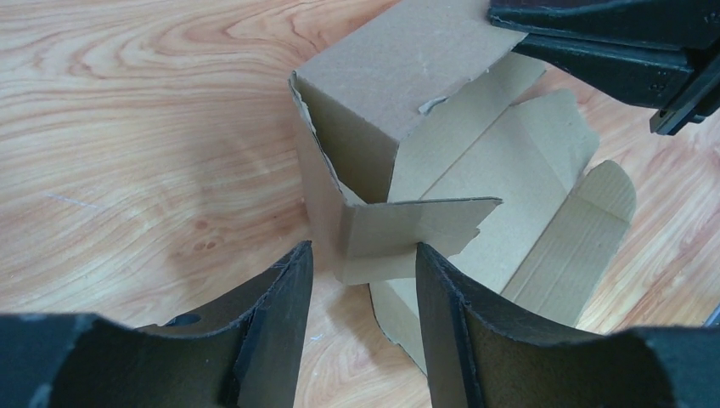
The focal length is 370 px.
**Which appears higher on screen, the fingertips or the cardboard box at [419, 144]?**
the cardboard box at [419, 144]

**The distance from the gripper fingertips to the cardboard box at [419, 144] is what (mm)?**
120 mm

